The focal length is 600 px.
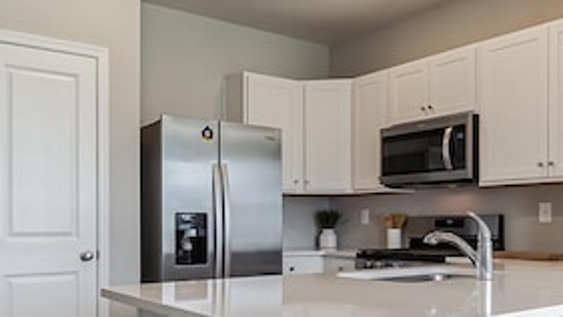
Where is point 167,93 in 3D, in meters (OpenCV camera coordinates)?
(-0.87, -0.48, 4.60)

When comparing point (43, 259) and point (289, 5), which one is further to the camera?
point (289, 5)

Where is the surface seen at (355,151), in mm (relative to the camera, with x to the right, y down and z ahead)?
(573, -37, 4844)

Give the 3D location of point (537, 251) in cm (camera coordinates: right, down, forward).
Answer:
(162, 60, 388)

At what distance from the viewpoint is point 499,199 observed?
13.7ft

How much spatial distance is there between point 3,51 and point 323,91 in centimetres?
253

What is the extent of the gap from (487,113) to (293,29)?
76.0 inches

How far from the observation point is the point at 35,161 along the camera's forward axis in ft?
10.5

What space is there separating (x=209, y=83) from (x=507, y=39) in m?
2.18

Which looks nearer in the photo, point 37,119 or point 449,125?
point 37,119

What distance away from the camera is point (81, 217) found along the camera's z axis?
3308mm

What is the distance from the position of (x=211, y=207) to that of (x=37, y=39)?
1.37 metres

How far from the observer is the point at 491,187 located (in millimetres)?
4179

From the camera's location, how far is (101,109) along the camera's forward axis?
3447 mm

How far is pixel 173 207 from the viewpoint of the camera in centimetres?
358

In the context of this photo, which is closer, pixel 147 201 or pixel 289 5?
pixel 147 201

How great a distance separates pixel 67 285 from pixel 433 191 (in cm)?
274

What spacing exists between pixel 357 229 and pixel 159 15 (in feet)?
7.82

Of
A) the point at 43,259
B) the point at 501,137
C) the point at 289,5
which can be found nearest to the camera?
the point at 43,259

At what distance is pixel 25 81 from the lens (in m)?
3.20

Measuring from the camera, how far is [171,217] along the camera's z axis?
3566 mm

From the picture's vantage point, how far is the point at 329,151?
4884 mm

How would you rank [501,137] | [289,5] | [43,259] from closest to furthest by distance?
[43,259] → [501,137] → [289,5]
